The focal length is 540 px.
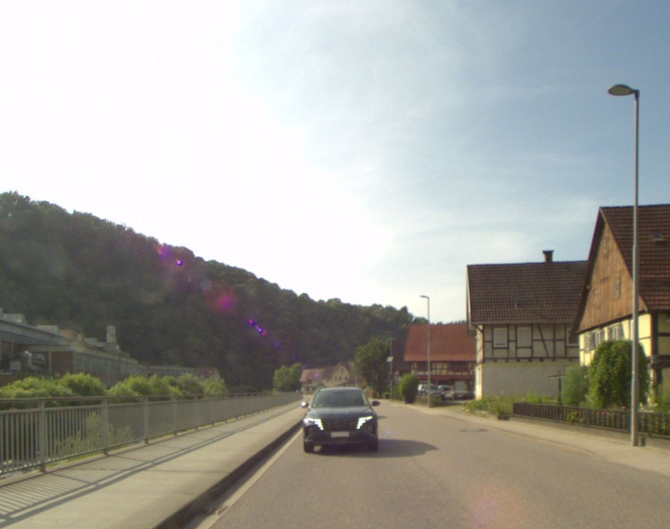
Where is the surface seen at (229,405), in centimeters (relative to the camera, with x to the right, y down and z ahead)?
(-456, 611, 2281)

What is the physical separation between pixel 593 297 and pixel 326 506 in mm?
26794

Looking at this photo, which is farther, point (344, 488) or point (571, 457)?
point (571, 457)

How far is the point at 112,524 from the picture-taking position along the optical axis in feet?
18.6

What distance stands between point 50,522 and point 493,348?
34291mm

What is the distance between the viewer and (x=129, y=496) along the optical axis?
722cm

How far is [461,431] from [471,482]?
10.3 m

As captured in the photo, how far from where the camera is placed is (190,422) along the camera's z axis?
1690cm

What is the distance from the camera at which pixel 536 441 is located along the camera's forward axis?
548 inches

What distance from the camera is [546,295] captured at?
3819cm

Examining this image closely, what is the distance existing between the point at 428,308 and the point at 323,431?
28.2 metres

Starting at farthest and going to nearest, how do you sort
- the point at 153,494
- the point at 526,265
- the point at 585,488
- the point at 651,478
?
the point at 526,265 → the point at 651,478 → the point at 585,488 → the point at 153,494

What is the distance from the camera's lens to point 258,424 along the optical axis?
73.4 ft

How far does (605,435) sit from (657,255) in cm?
1522

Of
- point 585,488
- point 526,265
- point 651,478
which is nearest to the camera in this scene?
point 585,488

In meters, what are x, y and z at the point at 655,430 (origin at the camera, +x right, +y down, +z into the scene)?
(7.10, 3.61, 11.34)

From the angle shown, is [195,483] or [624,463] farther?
[624,463]

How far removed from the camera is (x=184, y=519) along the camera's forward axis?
6024 mm

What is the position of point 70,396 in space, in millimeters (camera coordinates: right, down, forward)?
(-32549, 16268, 65539)

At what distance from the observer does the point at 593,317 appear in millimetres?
29505

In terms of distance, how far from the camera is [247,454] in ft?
39.4

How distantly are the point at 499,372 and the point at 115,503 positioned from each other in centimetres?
3314

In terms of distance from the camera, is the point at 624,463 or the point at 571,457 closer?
the point at 624,463
